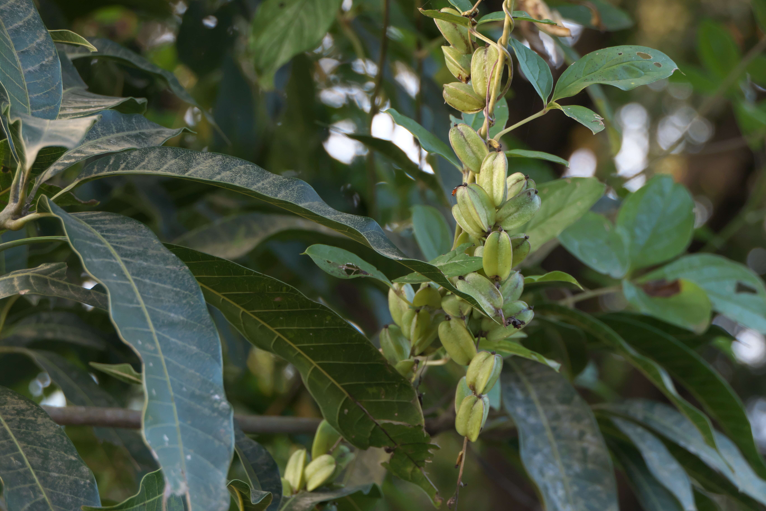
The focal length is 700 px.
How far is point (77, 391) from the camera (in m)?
0.41
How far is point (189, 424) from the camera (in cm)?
21.6
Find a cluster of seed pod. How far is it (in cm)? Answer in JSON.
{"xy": [317, 463], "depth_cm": 31.0}
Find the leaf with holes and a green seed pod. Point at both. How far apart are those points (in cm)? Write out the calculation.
Leaf with holes: pixel (614, 69), depth ≈ 26.6 cm
Green seed pod: pixel (494, 177), depth ≈ 25.6 cm
Difference across the image ≈ 6.4 cm
Depth difference = 26.6 - 25.6 = 1.0 cm
Straight-line distance = sqrt(difference across the image^2 + depth difference^2) = sqrt(6.4^2 + 1.0^2) = 6.5 cm
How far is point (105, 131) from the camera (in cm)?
28.9
